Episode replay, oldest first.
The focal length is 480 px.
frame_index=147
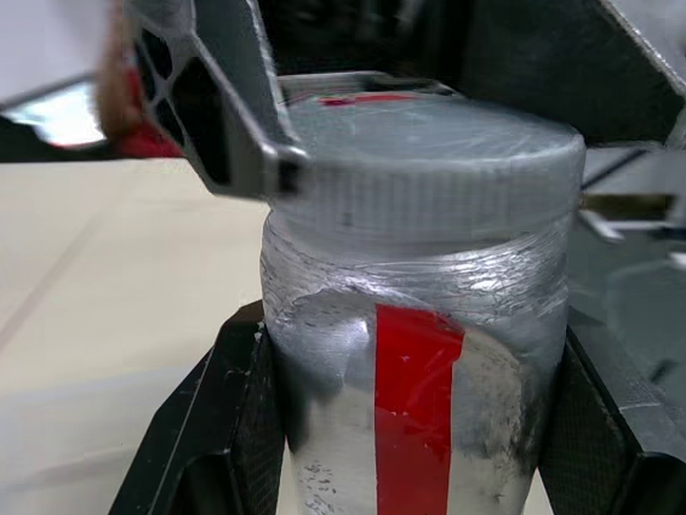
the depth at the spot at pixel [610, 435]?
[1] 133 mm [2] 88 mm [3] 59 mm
3
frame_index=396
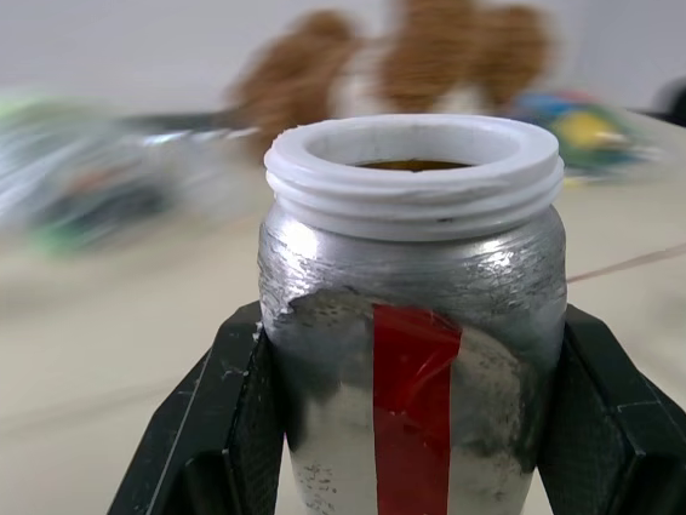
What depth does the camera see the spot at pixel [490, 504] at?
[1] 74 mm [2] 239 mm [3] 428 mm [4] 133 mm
1
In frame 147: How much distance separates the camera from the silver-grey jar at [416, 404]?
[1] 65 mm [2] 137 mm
1
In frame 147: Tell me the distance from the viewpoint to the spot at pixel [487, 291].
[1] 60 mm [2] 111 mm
1
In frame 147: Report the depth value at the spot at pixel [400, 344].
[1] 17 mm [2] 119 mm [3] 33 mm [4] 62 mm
4
